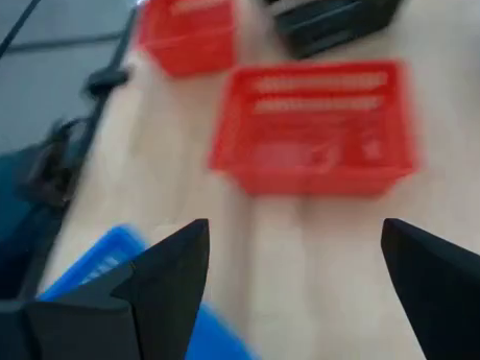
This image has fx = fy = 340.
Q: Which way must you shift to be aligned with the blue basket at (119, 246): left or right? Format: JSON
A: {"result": "left"}
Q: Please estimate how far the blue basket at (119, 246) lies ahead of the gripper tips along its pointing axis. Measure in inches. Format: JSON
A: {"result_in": 4.4}
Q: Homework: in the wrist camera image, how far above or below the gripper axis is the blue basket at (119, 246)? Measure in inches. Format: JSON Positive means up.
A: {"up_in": -3.0}
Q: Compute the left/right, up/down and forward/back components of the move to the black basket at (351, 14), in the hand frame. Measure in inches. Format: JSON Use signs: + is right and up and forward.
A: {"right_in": 3.1, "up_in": 3.5, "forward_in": 11.2}
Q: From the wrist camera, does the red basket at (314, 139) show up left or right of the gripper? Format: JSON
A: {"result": "right"}
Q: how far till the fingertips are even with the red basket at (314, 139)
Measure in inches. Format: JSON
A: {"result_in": 8.6}
